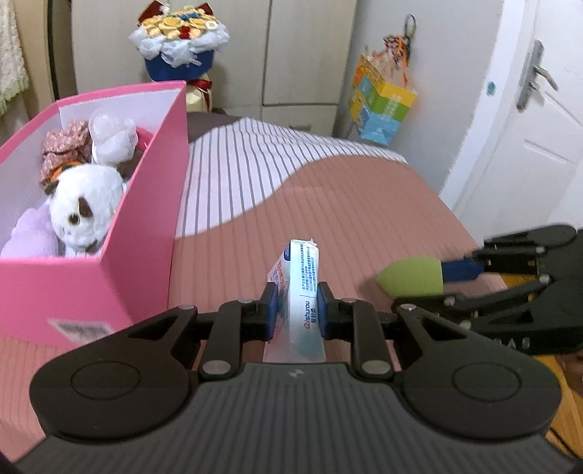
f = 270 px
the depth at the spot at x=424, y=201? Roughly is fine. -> ~36 cm
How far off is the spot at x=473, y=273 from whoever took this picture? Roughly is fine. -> ~17 cm
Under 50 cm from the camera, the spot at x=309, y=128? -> no
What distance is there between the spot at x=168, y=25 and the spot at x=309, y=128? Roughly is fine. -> ~76 cm
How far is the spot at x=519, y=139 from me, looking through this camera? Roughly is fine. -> ~57 cm
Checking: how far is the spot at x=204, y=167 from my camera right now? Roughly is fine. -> ~33 cm
